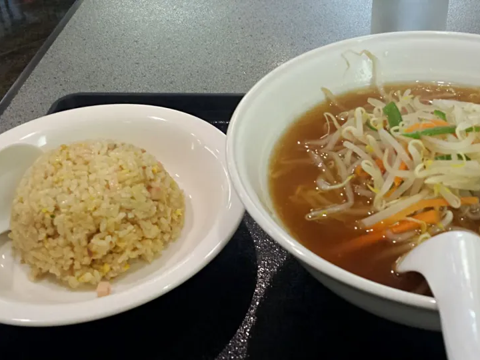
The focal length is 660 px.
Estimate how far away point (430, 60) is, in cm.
42.2
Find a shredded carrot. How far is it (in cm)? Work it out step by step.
Position in the image: (418, 209)
Endpoints: (371, 227), (475, 197)
Apparent span = sqrt((475 - 371)^2 + (227 - 197)^2) = 108 px
Actual span: about 5.7 cm
Depth = focal length * actual span / apparent span = 660 * 5.7 / 108 = 34.8 cm
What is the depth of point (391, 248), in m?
0.34
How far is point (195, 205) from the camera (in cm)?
45.1
